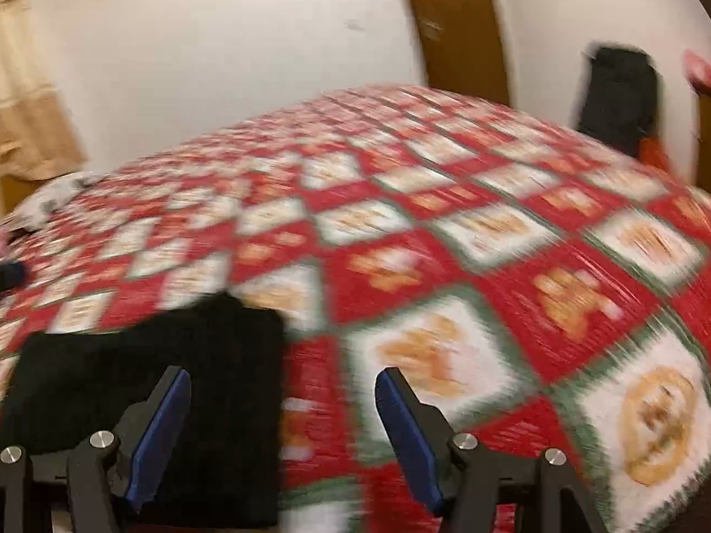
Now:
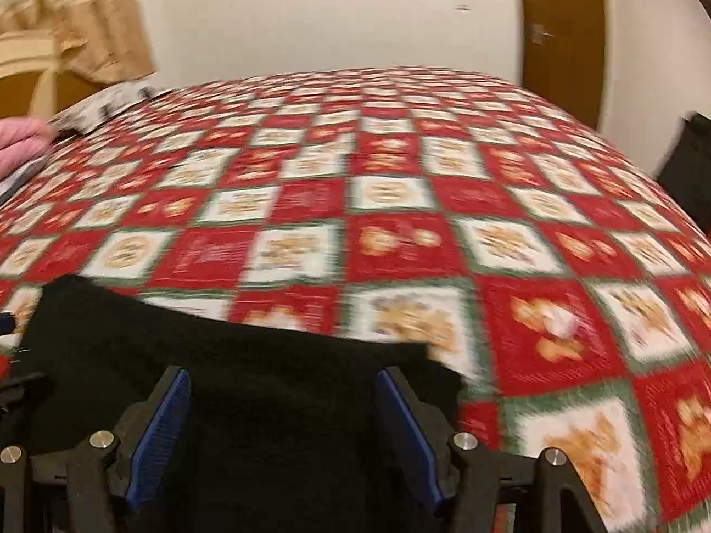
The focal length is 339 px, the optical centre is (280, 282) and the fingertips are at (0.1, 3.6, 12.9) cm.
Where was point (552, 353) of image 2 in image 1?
[386, 285]
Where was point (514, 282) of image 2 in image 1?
[357, 247]
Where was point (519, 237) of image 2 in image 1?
[373, 212]
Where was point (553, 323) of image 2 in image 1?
[390, 263]
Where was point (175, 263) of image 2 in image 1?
[114, 311]
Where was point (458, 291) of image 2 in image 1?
[309, 268]
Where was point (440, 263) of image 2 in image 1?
[298, 254]
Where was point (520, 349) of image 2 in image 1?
[356, 291]
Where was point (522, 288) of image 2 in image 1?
[364, 248]
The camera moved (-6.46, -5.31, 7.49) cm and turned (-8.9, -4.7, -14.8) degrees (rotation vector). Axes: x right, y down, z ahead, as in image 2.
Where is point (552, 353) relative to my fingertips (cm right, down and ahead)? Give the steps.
In image 1: (386, 285)
Lens distortion: too large to triangulate
Depth by eye ≈ 14.7 cm
Right of the camera ≈ 15.9 cm
Down from the camera ≈ 4.2 cm
From the fingertips = (right, down, depth) - fingertips = (15.9, 4.2, 14.7) - (0.1, 3.6, 12.9) = (15.8, 0.6, 1.8) cm
If I closed now, would that point be between the fingertips? no
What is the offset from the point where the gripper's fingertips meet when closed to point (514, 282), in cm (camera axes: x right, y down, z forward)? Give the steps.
In image 1: (357, 247)
Lens distortion: too large to triangulate
Depth by eye ≈ 19.8 cm
Right of the camera ≈ 16.5 cm
Down from the camera ≈ 0.0 cm
From the fingertips = (right, down, depth) - fingertips = (16.5, 0.0, 19.8) - (0.1, 3.6, 12.9) = (16.4, -3.6, 6.9) cm
If I closed now, would that point be between the fingertips? no
